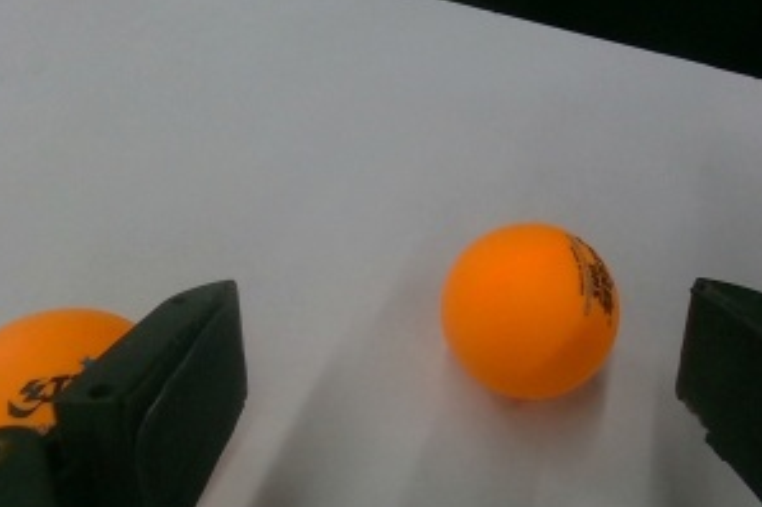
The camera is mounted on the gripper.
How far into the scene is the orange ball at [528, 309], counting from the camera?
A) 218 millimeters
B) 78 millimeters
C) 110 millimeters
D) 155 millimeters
C

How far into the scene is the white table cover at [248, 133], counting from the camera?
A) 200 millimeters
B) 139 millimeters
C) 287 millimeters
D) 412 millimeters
A

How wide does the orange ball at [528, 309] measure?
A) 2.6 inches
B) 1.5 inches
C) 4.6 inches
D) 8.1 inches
B

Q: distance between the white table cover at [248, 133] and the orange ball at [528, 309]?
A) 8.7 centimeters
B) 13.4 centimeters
B

